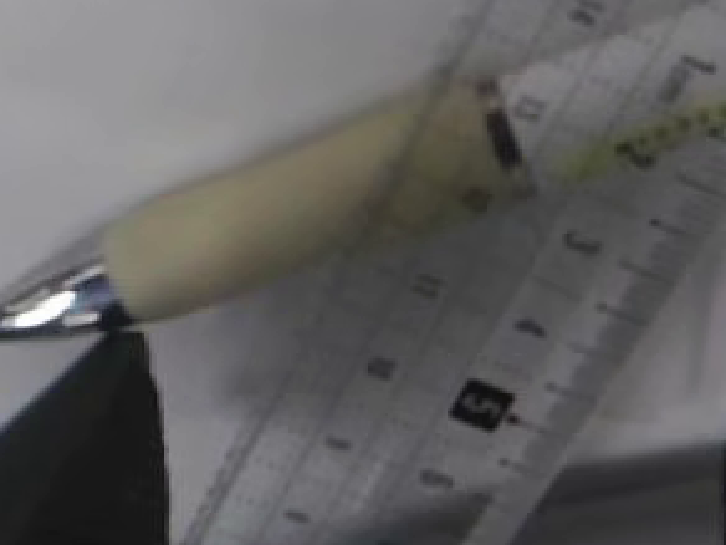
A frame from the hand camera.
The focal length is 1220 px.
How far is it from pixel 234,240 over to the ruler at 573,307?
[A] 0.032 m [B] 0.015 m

A

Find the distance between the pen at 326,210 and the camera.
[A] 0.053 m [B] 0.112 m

B

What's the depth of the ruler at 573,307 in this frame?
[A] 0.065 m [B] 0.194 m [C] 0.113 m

C

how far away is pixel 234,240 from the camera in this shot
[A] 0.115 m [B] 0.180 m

A

